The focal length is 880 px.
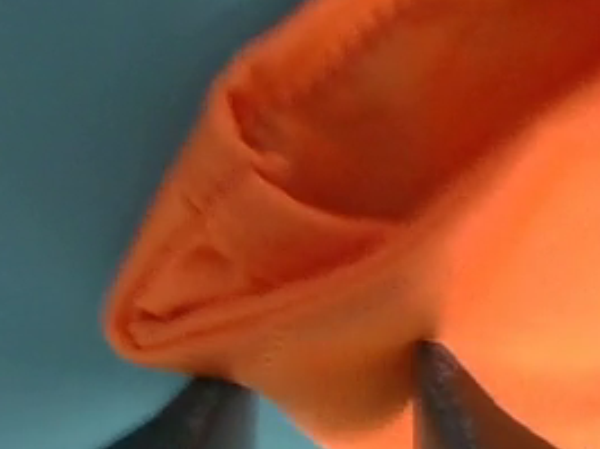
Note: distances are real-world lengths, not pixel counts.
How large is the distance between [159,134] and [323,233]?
28mm

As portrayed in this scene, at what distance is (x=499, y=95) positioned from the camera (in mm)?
133

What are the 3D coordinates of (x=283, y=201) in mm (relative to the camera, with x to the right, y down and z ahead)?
(-2, -3, 126)

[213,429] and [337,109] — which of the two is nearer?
[213,429]

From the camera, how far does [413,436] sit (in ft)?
0.330

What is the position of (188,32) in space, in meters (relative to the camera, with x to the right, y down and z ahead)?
(-0.015, -0.026, 0.123)

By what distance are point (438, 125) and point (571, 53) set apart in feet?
0.075

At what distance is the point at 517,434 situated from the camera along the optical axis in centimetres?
10.1

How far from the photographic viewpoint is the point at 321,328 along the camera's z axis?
131mm

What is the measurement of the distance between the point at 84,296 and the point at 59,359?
12 millimetres

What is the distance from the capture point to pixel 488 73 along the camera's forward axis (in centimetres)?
13.2

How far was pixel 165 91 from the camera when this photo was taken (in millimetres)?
126

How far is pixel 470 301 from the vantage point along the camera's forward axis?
5.38 inches

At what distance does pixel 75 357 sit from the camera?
14.2cm

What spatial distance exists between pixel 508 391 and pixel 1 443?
8.6 centimetres

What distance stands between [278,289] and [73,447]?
0.049 metres

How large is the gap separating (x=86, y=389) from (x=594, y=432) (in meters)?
0.089

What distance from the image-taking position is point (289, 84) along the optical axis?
126 millimetres

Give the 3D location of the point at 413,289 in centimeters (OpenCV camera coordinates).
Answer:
(1.7, 1.0, 13.0)

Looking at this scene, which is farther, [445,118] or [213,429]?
[445,118]
